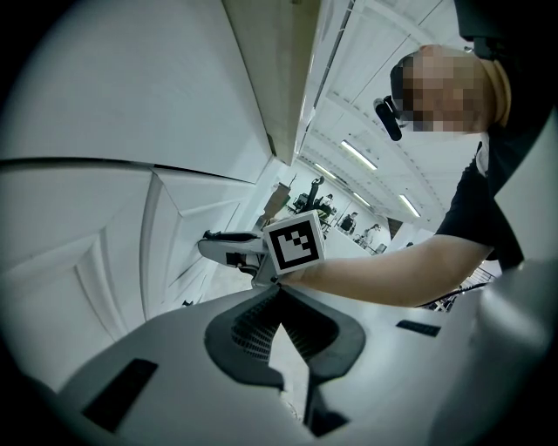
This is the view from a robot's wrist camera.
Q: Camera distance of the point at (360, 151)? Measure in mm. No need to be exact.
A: 3294 mm
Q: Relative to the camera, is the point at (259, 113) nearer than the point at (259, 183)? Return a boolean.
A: true
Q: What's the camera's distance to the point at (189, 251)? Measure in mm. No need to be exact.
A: 171 mm
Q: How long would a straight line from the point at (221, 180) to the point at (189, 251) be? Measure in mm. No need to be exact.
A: 114 mm
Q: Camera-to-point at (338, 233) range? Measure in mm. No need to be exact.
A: 3723 mm
